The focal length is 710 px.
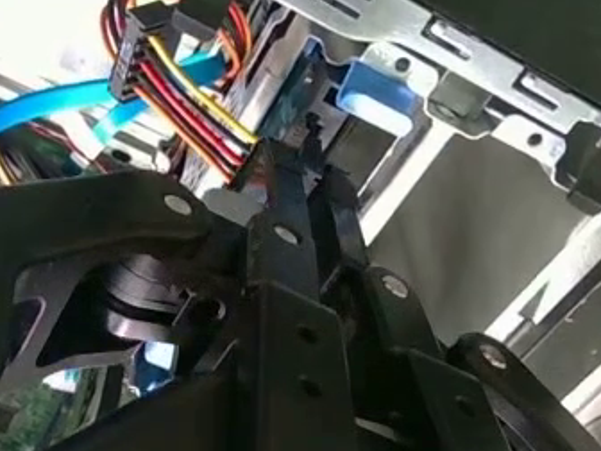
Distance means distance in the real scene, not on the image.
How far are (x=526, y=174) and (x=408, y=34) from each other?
105 millimetres

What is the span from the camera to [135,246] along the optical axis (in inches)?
3.95

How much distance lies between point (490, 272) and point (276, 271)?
0.133 m

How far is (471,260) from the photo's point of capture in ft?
0.808

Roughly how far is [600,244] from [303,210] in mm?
77

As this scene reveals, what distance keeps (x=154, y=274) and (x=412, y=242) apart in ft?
0.657

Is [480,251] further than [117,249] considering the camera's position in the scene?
Yes

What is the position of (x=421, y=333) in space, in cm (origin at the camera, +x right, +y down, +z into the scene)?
(2.0, 1.8, 11.9)

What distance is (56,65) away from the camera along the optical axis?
311 mm

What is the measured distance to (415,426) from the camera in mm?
94

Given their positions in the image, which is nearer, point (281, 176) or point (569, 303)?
point (281, 176)

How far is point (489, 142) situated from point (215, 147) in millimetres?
141

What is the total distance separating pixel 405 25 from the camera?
0.450 ft

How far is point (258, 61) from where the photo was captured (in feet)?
0.647

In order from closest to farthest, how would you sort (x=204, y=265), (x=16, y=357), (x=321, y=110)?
(x=16, y=357) → (x=204, y=265) → (x=321, y=110)

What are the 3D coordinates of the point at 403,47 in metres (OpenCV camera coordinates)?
(0.021, -0.037, 0.150)

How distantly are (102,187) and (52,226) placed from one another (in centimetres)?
1.4

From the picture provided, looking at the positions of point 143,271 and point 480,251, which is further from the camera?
point 480,251

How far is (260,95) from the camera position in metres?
0.167

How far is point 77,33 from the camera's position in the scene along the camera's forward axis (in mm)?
304

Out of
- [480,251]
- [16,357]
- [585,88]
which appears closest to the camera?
[16,357]

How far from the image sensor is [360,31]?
0.138 m

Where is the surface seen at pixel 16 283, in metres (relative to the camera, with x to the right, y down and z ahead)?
(-0.033, 0.007, 0.080)
